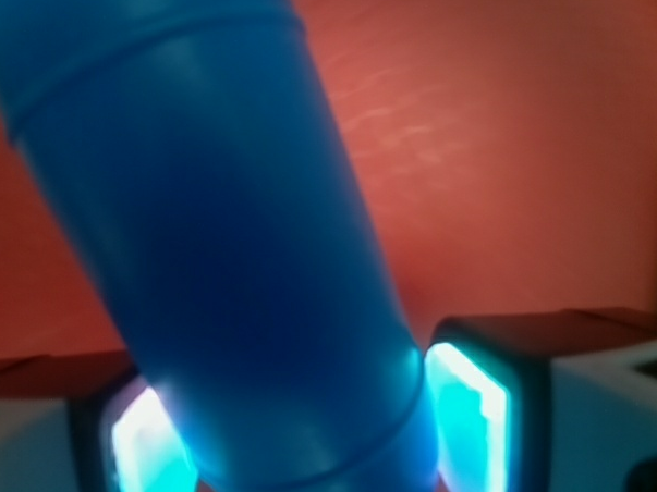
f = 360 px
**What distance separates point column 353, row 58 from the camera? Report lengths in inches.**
4.1 in, roughly.

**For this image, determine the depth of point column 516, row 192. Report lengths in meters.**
Somewhere near 0.115 m.

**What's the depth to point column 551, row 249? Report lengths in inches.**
Around 4.7 in.

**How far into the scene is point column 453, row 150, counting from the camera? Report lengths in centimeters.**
I'd estimate 11.1 cm.

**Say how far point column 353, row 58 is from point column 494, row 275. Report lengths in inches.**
Approximately 3.2 in.

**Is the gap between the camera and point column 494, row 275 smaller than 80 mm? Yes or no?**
no

